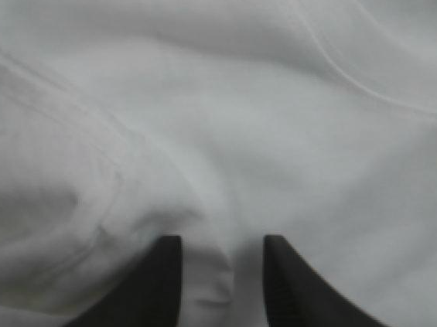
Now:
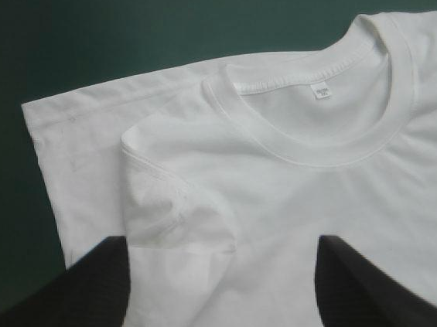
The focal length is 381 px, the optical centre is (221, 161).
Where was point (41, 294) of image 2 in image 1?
on the gripper
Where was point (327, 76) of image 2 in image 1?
out of view
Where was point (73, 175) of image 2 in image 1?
out of view
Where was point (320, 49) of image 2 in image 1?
out of view
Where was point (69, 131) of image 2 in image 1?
out of view
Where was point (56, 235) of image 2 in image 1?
out of view
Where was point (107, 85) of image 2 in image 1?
out of view
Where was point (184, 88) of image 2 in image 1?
out of view
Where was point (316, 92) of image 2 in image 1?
out of view
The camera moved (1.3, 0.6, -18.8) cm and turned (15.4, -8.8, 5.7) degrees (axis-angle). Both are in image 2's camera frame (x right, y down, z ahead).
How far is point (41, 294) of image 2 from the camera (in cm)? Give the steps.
Match in image 1: it moves with the camera, so can't triangulate
Depth by eye ≈ 8.3 cm
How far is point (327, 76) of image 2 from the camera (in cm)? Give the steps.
Match in image 1: out of view, so can't triangulate
Depth by eye ≈ 34.6 cm
